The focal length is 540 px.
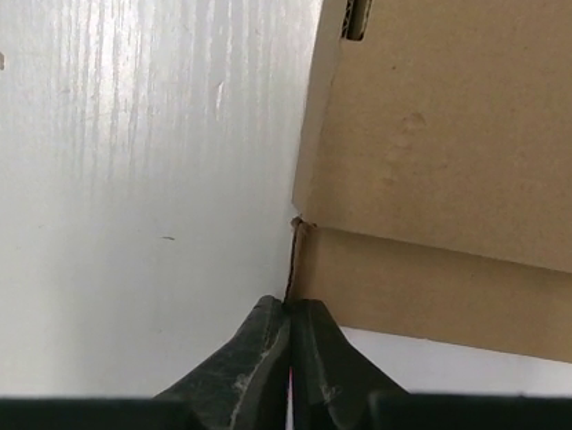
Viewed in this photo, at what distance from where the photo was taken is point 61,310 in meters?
0.16

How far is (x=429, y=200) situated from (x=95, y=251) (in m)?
0.09

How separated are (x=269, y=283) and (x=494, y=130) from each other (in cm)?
7.4

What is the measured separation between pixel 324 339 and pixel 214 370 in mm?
25

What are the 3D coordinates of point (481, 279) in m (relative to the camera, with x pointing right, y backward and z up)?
(0.055, -0.150, -0.018)

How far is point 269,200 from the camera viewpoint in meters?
0.15

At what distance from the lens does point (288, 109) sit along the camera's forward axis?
0.492 ft

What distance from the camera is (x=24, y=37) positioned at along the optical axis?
14.3 cm

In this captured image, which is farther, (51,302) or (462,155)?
(51,302)

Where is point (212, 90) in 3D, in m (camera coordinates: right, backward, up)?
(-0.019, -0.148, 0.033)

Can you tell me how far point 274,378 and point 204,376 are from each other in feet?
0.04

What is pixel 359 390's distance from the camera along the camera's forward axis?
81mm

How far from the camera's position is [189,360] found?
0.539 feet

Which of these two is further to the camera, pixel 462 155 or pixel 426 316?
pixel 426 316

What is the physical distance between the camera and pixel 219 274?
15.9cm

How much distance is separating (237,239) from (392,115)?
0.185ft

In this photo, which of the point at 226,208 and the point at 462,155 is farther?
the point at 226,208

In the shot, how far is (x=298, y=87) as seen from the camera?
0.488ft

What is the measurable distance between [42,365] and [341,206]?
103mm

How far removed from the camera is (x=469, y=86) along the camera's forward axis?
0.13 meters

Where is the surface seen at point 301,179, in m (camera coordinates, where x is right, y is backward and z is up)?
(0.004, -0.145, 0.009)
